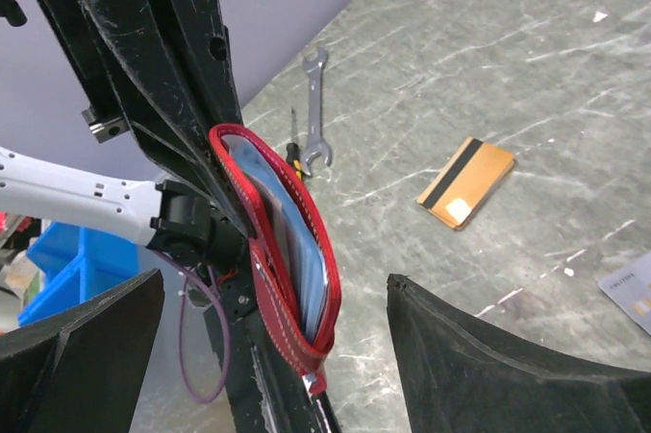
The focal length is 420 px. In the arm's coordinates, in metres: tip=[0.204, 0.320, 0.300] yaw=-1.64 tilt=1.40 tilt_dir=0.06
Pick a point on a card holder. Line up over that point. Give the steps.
Card holder: pixel (305, 354)
Spot straight below the gripper: (281, 284)
Gap right in the image ≈ 0.000 m
Gap up in the image ≈ -0.022 m
Image right, in the arm's axes = (cos(yaw), sin(yaw)) = (cos(-1.64), sin(-1.64)) = (-0.069, -0.998)
Image up, in the arm's axes = (-sin(yaw), cos(yaw)) = (0.998, -0.069)
Move = gap right × image right + gap up × image up = 0.000 × (-0.069, -0.998) + (-0.022) × (0.998, -0.069) = (-0.022, 0.002) m
Target = tip + move = (0.204, 0.320) + (-0.022, 0.002) = (0.182, 0.322) m
Length of the move = √((-0.022)² + 0.002²) = 0.022 m
Already lined up (within 0.02 m)? 0.022 ≥ 0.02, so no
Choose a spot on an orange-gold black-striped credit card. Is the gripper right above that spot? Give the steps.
Orange-gold black-striped credit card: pixel (458, 192)
Spot straight below the gripper: (281, 284)
Gap right in the image ≈ 0.011 m
Gap up in the image ≈ 0.178 m
Image right, in the arm's axes = (cos(yaw), sin(yaw)) = (cos(-1.64), sin(-1.64)) = (-0.069, -0.998)
Image up, in the arm's axes = (-sin(yaw), cos(yaw)) = (0.998, -0.069)
Move = gap right × image right + gap up × image up = 0.011 × (-0.069, -0.998) + 0.178 × (0.998, -0.069) = (0.177, -0.023) m
Target = tip + move = (0.204, 0.320) + (0.177, -0.023) = (0.381, 0.297) m
Length of the move = √(0.177² + (-0.023)²) = 0.178 m
Lined up (within 0.02 m)? 0.178 ≥ 0.02, so no
